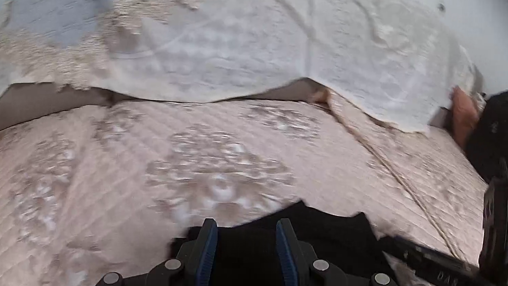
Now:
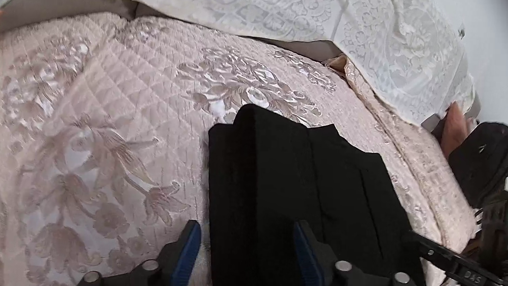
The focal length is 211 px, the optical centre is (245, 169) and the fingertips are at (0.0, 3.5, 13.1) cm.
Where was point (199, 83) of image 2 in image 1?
[164, 186]
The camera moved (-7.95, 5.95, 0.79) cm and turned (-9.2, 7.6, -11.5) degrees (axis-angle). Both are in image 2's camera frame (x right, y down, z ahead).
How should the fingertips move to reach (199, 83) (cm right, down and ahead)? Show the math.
Match in image 1: (164, 186)
Lens distortion: small
Without the rotation = (164, 186) rotated by (9.2, -7.6, 11.5) degrees = (131, 132)
Disparity in x = 131 - 199 = -68 px
Pixels from centre = 131 - 245 = -114 px
Depth = (focal length * move right - pixels from centre * move ahead) / disparity = (211 * (-7.95) - (-114) * 0.79) / (-68) = (-1677.45 - (-90.06)) / (-68) = -1587.39 / (-68) = 23.3 cm
Right of the camera ~ -5.5 cm
Down from the camera ~ -10.4 cm
From the fingertips = (right, down, depth) - fingertips = (-5.5, -10.4, 23.3) - (0.0, 3.5, 13.1) = (-5.5, -13.9, 10.2) cm
Would the fingertips close on that exact spot? no
